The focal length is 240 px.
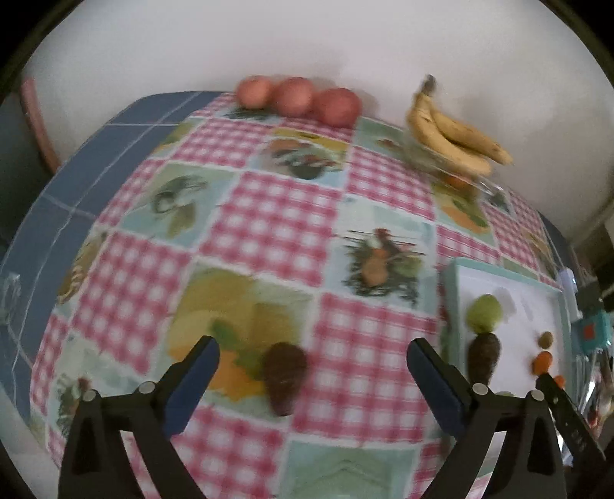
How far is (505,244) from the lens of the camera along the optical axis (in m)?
0.278

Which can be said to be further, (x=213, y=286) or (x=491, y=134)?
(x=491, y=134)

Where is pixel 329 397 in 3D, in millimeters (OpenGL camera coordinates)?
(15, -102, -169)

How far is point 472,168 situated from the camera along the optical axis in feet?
0.885

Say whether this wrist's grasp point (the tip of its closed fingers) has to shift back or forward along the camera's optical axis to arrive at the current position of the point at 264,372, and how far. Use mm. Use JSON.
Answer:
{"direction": "forward", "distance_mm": 23}

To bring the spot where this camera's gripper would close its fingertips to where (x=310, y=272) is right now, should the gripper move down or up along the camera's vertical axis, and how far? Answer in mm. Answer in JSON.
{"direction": "up", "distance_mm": 33}

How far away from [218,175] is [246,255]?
4.83 inches

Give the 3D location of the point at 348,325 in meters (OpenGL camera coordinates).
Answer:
(0.033, -0.048, -0.200)

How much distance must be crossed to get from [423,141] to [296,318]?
0.946ft

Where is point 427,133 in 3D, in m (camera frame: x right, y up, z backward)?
(0.161, 0.189, -0.258)

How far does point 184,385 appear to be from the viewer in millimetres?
71

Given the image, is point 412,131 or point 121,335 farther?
point 412,131

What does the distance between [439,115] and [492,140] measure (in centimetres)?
10.7

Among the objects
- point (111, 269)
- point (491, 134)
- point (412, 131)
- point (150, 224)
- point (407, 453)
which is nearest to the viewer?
point (407, 453)

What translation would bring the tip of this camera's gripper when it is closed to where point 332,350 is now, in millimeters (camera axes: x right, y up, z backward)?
(18, -32, -57)

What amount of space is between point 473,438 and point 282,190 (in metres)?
0.268

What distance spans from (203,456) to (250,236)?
0.206m

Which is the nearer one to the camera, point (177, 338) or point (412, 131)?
point (177, 338)

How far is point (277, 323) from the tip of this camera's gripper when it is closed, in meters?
0.068

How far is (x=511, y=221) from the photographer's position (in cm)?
32.9

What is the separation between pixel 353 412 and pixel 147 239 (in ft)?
0.852

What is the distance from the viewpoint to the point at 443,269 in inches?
9.52

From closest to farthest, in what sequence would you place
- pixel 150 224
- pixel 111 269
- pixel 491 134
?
pixel 111 269 → pixel 150 224 → pixel 491 134

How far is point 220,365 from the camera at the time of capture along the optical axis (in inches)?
6.60

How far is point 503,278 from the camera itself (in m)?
0.234

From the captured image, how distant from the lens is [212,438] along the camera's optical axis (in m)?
0.138

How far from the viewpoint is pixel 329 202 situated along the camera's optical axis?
0.845 feet
